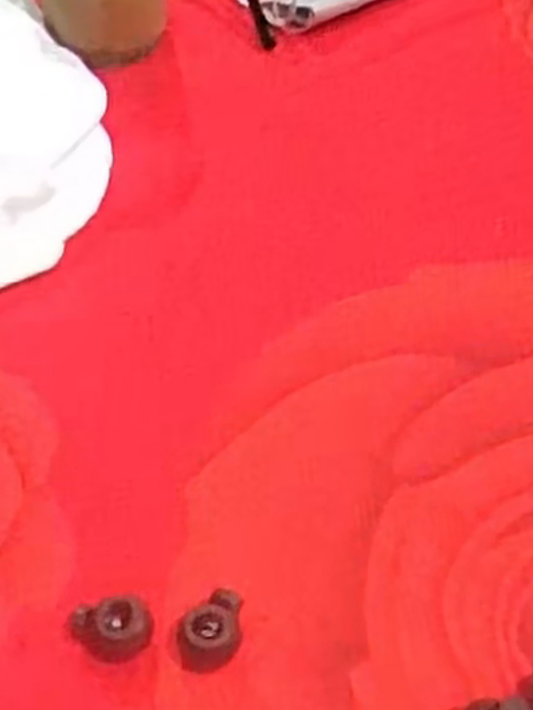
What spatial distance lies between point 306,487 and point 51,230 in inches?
4.88

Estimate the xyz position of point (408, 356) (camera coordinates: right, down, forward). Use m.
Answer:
(0.044, 0.000, 0.314)

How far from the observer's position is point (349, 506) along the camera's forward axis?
0.286m

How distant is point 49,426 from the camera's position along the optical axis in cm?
30.5

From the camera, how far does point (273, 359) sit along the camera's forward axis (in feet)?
1.036

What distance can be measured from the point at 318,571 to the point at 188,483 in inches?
1.80

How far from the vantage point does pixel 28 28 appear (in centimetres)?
38.4

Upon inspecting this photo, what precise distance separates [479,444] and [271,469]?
0.060m

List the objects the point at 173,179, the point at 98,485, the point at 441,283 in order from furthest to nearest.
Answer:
1. the point at 173,179
2. the point at 441,283
3. the point at 98,485

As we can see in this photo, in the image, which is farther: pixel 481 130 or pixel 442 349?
pixel 481 130

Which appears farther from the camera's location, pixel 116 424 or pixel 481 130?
pixel 481 130

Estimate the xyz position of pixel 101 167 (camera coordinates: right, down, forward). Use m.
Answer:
(-0.058, -0.066, 0.361)

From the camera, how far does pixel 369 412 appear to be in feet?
0.994

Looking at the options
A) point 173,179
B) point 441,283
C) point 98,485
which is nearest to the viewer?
point 98,485

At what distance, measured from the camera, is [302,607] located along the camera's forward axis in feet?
0.881

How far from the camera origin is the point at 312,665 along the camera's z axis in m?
0.259

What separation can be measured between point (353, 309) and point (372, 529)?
0.077m

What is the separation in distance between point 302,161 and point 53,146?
0.289 ft

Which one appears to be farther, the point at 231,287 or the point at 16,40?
the point at 16,40

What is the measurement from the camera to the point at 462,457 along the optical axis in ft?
0.958

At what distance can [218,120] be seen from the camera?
15.22 inches

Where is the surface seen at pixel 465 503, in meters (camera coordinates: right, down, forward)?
(0.055, 0.041, 0.283)

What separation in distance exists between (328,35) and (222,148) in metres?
0.074
